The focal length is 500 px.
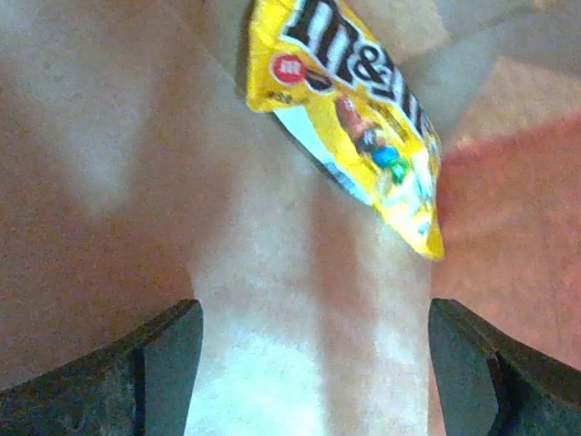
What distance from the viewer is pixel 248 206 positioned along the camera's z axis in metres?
0.179

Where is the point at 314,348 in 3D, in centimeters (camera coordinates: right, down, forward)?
(0.9, 5.1, 19.1)

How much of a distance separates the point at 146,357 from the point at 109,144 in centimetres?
6.2

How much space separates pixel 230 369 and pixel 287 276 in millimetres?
43

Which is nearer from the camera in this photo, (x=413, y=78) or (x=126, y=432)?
(x=126, y=432)

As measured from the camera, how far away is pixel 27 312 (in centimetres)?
11.5

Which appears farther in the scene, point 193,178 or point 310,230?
point 310,230

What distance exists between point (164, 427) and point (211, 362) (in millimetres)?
40

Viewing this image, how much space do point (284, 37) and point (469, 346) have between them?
0.392ft

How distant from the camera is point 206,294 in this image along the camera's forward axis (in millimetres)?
158

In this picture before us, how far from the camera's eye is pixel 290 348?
181mm

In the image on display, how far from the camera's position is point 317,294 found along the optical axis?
198 mm

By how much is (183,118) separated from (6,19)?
5.1cm

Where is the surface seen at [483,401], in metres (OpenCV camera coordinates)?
(0.038, 0.036, 0.093)

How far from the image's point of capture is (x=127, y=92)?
145mm

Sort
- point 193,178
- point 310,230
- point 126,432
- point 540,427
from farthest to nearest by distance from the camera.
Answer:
1. point 310,230
2. point 193,178
3. point 126,432
4. point 540,427

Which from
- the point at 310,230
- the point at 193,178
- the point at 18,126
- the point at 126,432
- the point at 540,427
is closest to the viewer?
the point at 540,427

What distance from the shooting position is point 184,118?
0.528ft

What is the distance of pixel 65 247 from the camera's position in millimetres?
125

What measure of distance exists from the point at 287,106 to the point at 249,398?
0.100 m

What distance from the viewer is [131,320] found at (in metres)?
0.136

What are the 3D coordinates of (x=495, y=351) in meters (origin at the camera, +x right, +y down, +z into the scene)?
(0.040, 0.026, 0.094)

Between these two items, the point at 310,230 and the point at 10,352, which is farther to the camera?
the point at 310,230
